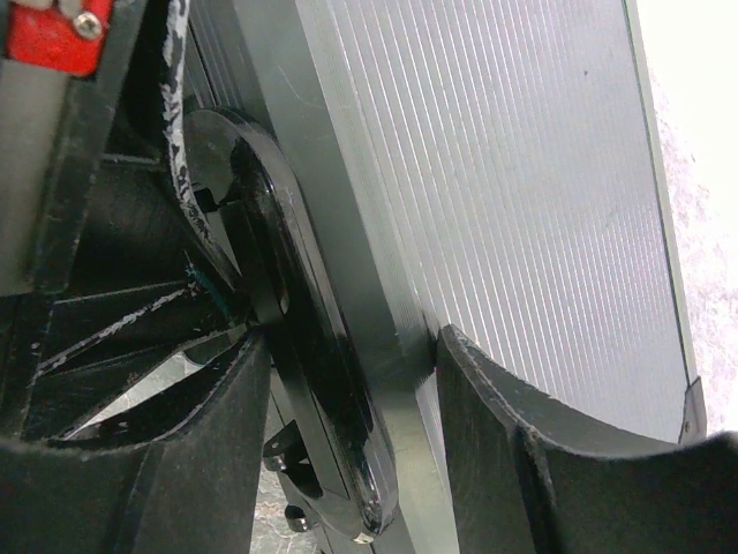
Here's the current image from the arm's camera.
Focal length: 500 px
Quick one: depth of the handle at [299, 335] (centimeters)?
Its depth is about 12.9 centimeters.

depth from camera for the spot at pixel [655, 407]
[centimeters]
The spot at pixel [655, 407] sits about 24.3 centimeters away.

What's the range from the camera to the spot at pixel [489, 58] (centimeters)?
16.4 centimeters, roughly.

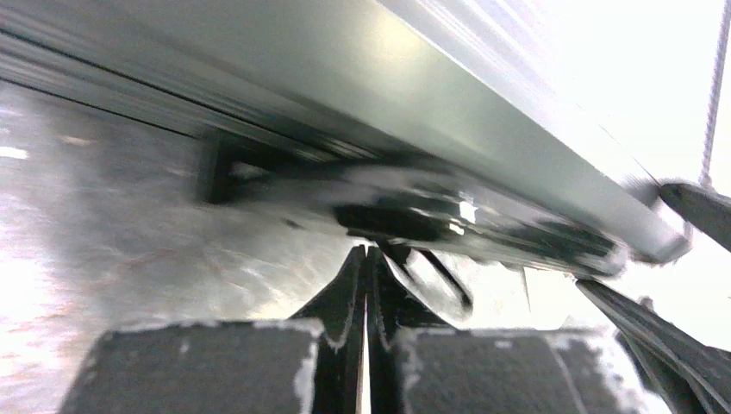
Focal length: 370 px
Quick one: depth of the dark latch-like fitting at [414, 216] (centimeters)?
Its depth is about 7.4 centimeters.

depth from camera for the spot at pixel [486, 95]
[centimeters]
The spot at pixel [486, 95] sits about 6.6 centimeters away.

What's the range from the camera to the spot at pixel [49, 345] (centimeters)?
10.6 centimeters, roughly.

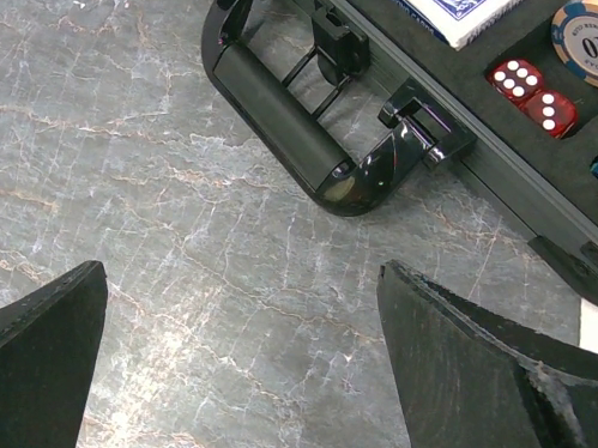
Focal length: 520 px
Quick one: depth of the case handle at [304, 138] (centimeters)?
Its depth is about 24.1 centimeters.

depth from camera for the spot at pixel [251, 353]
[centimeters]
The spot at pixel [251, 353] sits about 23.9 centimeters away.

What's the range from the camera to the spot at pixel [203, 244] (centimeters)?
25.7 centimeters, roughly.

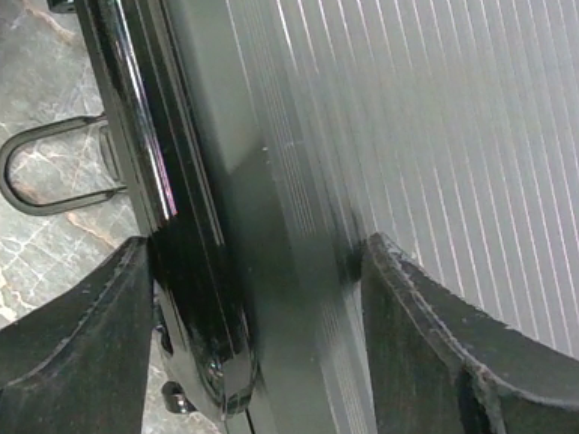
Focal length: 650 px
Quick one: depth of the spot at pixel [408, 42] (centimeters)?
Its depth is about 15.3 centimeters.

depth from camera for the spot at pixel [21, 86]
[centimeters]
The spot at pixel [21, 86] sits about 21.1 centimeters away.

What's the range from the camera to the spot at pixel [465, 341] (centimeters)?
8.6 centimeters, roughly.

